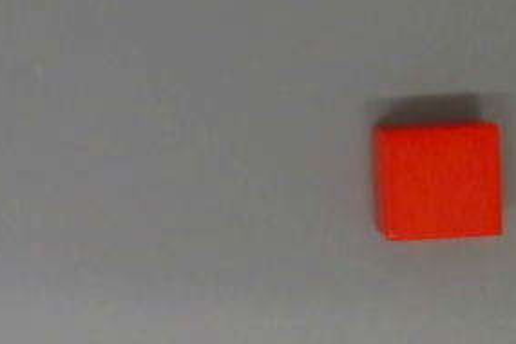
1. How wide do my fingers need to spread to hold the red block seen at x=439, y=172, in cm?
4.7 cm.
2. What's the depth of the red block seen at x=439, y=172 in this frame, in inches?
16.9 in.
